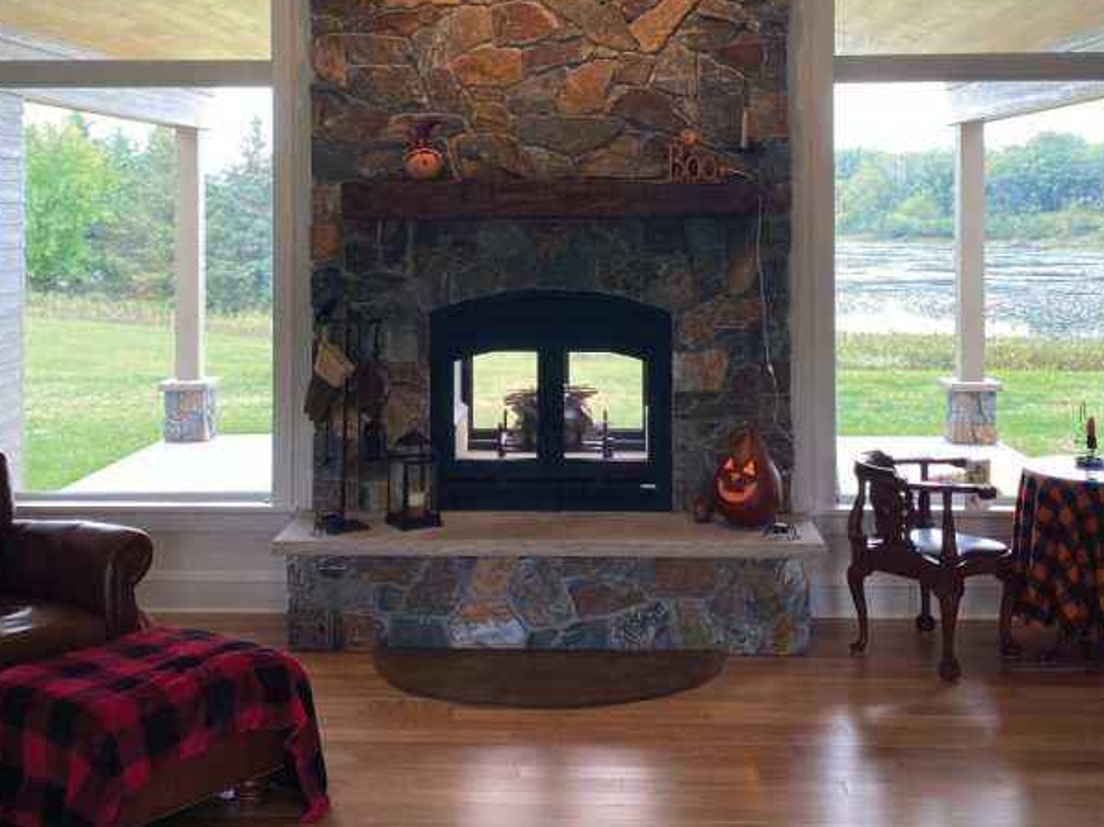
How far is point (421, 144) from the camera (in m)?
5.699
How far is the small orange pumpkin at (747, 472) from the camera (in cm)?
555.5
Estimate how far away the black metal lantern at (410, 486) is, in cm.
568.0
